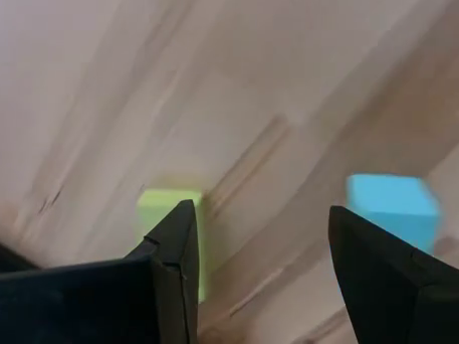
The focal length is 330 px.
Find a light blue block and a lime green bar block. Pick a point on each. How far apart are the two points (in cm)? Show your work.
Light blue block: at (392, 199), depth ≈ 12.6 cm
Lime green bar block: at (158, 202), depth ≈ 14.6 cm
Offset across the image ≈ 9.7 cm
Depth offset = 14.6 − 12.6 = 2.0 cm
Straight-line distance = √(offset across the image² + depth offset²) = √(9.7² + 2.0²) = 9.9 cm
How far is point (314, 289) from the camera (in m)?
0.169
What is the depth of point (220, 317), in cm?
18.7
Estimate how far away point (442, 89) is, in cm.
12.0
